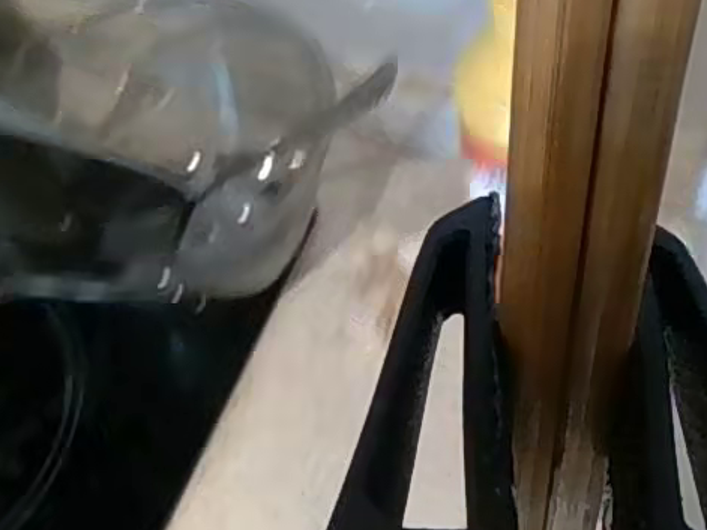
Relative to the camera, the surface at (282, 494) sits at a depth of 445 millimeters.
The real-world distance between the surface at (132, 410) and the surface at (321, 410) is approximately 92 millimeters.
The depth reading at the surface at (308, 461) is 451 millimeters.
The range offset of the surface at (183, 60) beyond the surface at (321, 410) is 73 millimeters.
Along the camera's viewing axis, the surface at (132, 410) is 477 millimeters out.
